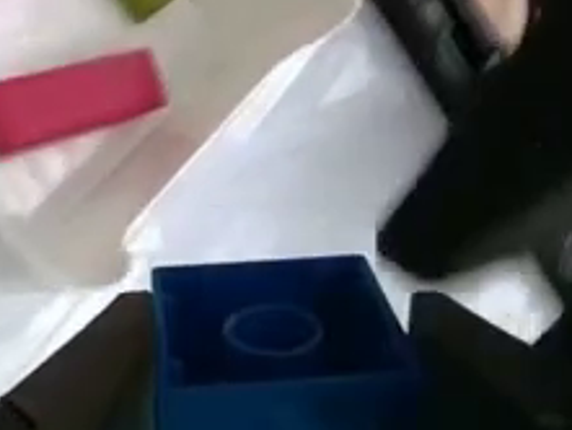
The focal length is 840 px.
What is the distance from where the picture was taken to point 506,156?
0.106 meters

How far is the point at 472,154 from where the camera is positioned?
0.109 meters

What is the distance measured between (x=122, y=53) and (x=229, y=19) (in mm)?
52

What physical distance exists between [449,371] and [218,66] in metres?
0.295

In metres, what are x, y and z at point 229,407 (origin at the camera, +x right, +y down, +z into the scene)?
(-0.007, 0.021, 0.094)

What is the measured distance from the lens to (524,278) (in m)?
0.511

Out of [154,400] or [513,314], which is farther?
[513,314]

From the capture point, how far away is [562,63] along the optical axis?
0.114m

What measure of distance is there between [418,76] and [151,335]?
436mm

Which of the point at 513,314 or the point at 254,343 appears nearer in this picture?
the point at 254,343

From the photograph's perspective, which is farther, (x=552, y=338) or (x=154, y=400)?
(x=552, y=338)

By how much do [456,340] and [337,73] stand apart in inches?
14.69

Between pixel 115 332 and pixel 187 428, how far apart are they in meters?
0.013

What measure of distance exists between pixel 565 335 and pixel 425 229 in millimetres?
54

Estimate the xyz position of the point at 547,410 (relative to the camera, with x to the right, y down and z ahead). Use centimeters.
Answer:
(2.2, 1.7, 7.7)

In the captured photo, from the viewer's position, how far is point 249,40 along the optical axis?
364mm

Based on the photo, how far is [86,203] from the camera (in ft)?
1.042

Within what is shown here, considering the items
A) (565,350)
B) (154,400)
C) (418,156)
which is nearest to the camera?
(154,400)

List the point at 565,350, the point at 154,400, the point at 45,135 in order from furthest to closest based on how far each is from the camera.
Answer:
the point at 45,135 > the point at 565,350 > the point at 154,400

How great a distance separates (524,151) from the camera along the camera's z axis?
105 millimetres

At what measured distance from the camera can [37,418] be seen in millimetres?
70

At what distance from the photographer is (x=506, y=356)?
90 mm

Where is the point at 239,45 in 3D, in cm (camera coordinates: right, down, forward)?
(-2.1, -7.4, 36.7)
